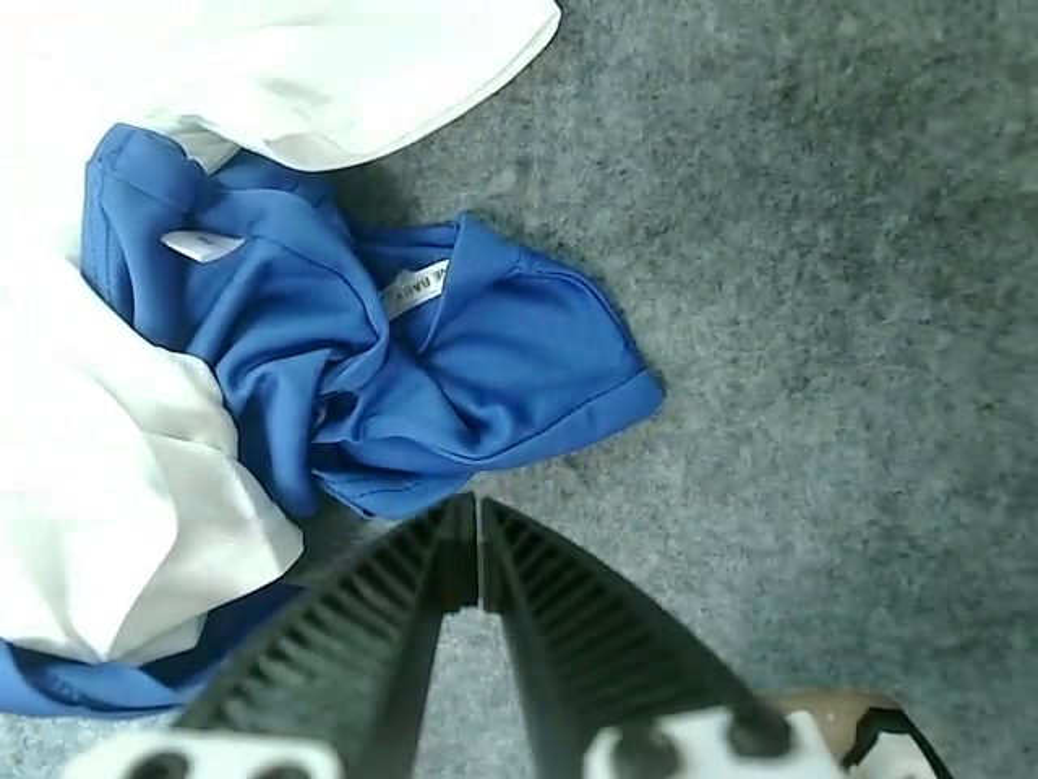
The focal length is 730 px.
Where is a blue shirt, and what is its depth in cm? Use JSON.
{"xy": [513, 369], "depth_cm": 22.8}
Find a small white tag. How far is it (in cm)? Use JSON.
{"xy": [203, 247], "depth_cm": 19.6}
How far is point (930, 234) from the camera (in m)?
0.216
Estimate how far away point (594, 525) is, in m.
0.244
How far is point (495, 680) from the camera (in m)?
0.258
